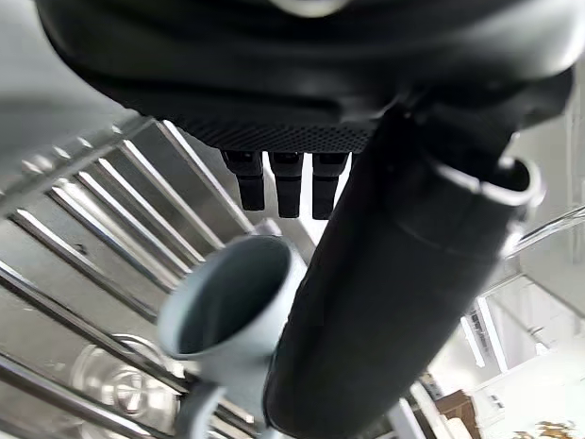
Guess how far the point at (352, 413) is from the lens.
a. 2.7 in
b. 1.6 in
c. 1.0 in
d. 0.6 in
a
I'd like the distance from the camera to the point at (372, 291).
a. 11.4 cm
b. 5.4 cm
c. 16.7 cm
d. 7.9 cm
b
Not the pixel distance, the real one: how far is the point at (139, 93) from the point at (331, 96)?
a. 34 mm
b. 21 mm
a
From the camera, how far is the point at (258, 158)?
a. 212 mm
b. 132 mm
b
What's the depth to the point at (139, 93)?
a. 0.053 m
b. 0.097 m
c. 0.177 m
a
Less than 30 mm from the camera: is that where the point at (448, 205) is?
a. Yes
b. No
b
